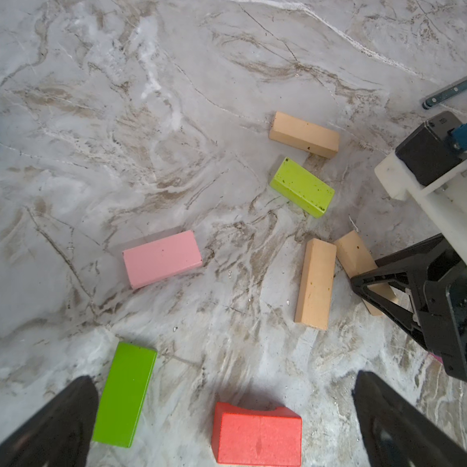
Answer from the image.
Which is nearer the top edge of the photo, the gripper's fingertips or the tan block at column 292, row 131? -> The tan block at column 292, row 131 is closer to the top edge than the gripper's fingertips.
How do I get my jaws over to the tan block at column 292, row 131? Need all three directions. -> The move that takes the tool tip to the tan block at column 292, row 131, in its own frame, is 7.4 cm to the right, 5.0 cm up and 24.6 cm forward.
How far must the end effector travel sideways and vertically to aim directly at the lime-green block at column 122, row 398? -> Aligning the claw with the lime-green block at column 122, row 398 in the end effector's frame takes 7.3 cm to the left and 9.6 cm down.
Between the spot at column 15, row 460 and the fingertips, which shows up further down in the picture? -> The spot at column 15, row 460 is further down in the picture.
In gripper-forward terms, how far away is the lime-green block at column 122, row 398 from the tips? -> The axial distance from the jaws to the lime-green block at column 122, row 398 is 6.6 cm.
